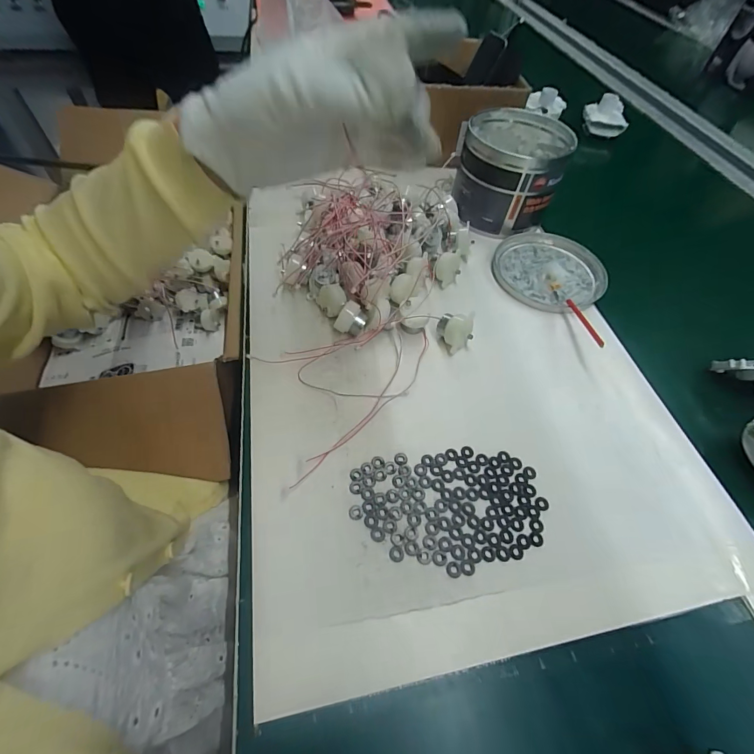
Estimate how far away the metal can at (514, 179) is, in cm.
48.6
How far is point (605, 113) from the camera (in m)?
0.668
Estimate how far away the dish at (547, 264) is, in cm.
45.3
